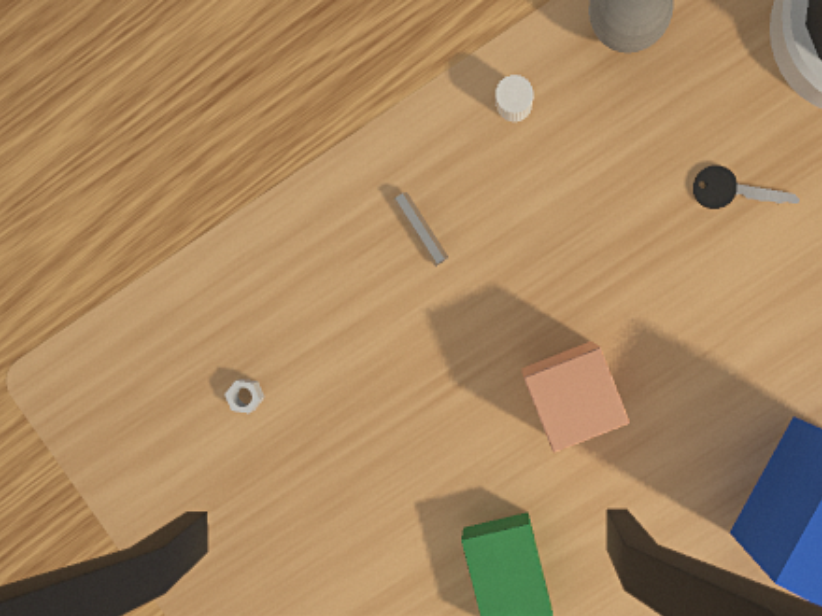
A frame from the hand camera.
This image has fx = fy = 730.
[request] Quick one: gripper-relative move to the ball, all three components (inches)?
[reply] right 3.3, up 6.9 and forward 7.5
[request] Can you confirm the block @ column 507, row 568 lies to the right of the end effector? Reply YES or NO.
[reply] YES
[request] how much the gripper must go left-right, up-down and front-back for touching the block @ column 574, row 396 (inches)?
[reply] right 2.3, up 0.0 and forward 7.3
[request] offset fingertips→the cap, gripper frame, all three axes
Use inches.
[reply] right 1.2, up 5.7 and forward 8.2
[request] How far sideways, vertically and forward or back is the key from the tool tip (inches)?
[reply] right 5.6, up 4.1 and forward 8.7
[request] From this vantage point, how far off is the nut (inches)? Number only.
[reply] 15.2
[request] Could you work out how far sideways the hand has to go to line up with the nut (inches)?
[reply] left 4.6
